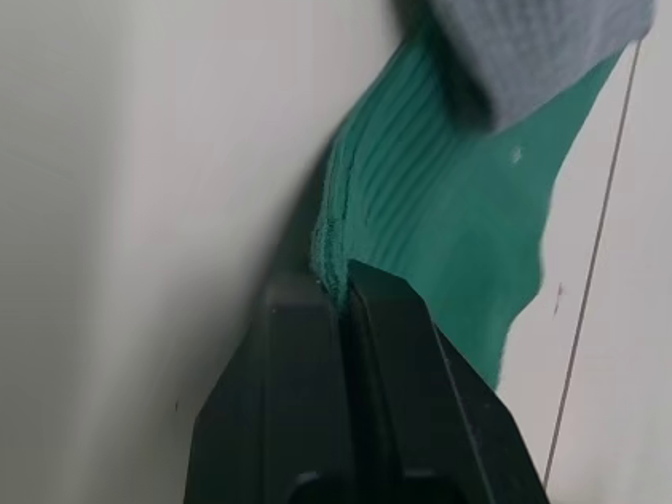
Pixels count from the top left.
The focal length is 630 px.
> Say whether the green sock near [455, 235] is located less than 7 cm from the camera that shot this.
No.
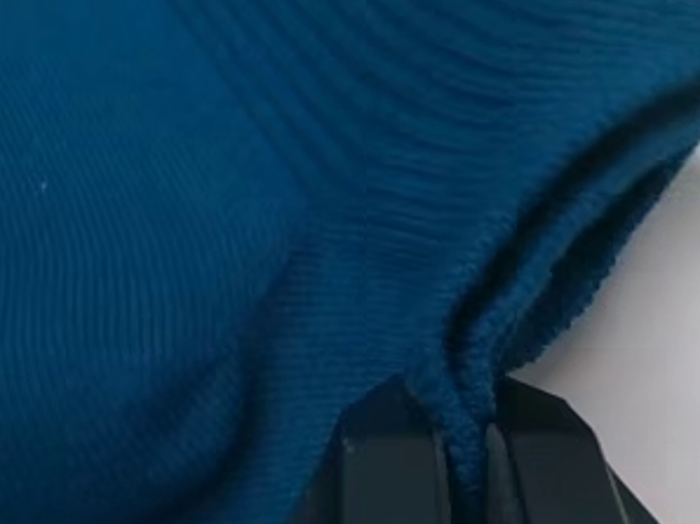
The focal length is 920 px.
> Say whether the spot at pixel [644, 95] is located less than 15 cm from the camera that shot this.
Yes.
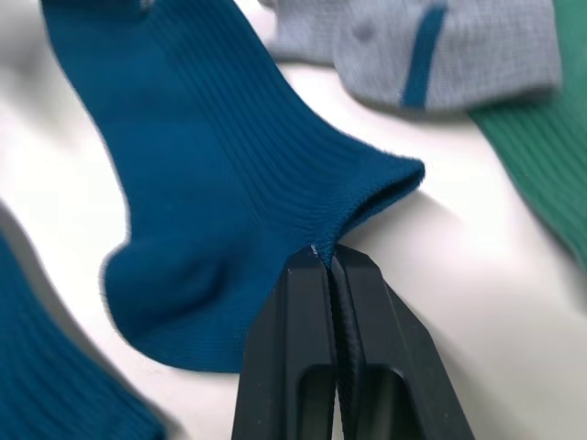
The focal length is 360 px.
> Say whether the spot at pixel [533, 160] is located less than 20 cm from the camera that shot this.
Yes.
